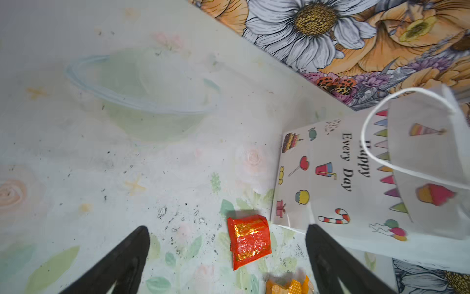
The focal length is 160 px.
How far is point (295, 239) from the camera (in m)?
0.381
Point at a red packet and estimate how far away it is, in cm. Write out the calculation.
Position in the image: (248, 230)
Endpoints: (230, 244), (270, 240)
Size in pixels = sqrt((270 - 230)^2 + (244 - 240)^2) = 40 px
Actual size ≈ 7.9 cm
Distance = focal length * actual size / size in pixels = 160 * 7.9 / 40 = 31.6 cm
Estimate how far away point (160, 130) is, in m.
0.305
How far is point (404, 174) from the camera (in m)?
0.196
